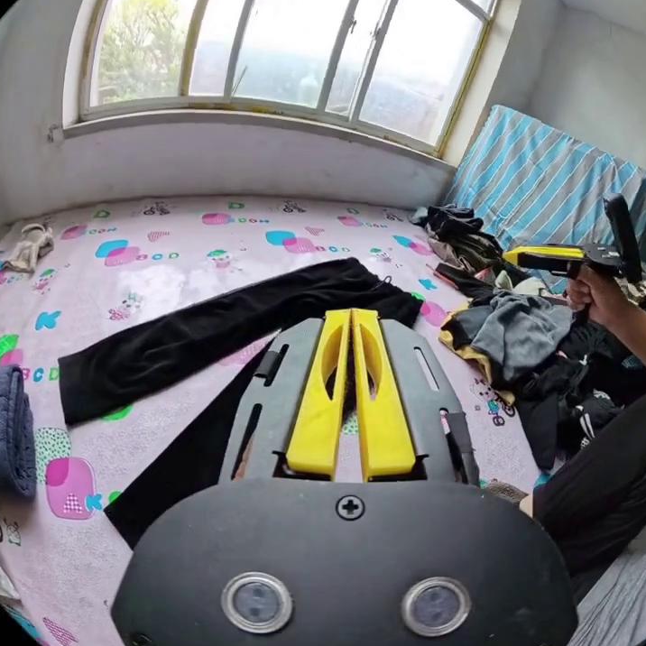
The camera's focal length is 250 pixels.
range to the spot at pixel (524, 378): 24.1 in
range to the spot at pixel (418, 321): 30.9 in
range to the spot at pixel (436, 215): 47.7 in
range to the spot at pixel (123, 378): 16.7 in
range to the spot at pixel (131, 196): 38.0 in
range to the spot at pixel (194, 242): 32.7 in
